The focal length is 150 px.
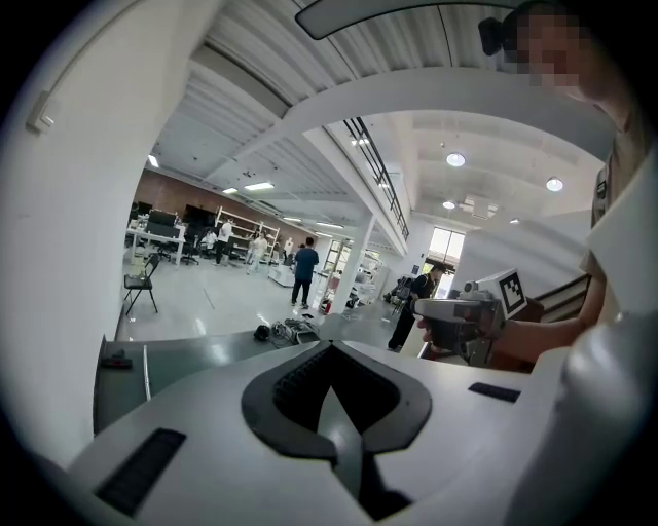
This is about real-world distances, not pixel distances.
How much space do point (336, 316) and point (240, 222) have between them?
16.979 ft

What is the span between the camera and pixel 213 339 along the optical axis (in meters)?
1.321

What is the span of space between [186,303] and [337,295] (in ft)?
9.798

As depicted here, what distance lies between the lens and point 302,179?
315.8 centimetres

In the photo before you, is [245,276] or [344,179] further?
[245,276]

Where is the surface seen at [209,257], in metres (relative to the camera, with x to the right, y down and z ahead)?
(-4.494, -0.308, 5.008)

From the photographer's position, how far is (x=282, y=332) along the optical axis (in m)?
1.927

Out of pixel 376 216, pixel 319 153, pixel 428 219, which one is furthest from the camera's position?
pixel 428 219

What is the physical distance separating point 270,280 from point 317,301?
1.885 metres

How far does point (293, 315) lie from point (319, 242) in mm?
4239

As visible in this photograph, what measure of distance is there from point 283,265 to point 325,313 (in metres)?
2.483

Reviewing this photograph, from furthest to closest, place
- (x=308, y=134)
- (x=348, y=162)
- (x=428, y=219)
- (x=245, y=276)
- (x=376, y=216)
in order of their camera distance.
1. (x=428, y=219)
2. (x=245, y=276)
3. (x=376, y=216)
4. (x=348, y=162)
5. (x=308, y=134)

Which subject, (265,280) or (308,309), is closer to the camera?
(308,309)

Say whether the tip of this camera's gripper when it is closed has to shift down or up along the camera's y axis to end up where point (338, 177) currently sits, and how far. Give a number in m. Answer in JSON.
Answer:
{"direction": "up", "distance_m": 1.395}

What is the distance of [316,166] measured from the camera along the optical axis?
8.373 ft

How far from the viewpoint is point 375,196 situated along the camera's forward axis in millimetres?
2975

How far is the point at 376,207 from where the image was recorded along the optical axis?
328.1 centimetres

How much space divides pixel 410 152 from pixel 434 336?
6.232 m

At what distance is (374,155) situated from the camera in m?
3.014

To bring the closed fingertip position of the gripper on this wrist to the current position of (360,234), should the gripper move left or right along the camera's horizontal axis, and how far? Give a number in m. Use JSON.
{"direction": "right", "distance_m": 0.686}

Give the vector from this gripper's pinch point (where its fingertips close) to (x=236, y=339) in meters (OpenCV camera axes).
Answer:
(-1.033, 0.775, 1.384)

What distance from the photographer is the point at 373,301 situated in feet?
20.072

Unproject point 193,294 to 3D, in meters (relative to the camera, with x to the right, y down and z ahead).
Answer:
(-2.595, 0.555, 2.415)

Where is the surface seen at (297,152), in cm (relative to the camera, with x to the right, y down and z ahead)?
(-51.3, -186.0, 220.3)

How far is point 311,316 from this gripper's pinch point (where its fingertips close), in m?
3.004

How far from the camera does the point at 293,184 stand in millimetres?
3564

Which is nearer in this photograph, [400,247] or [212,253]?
[212,253]
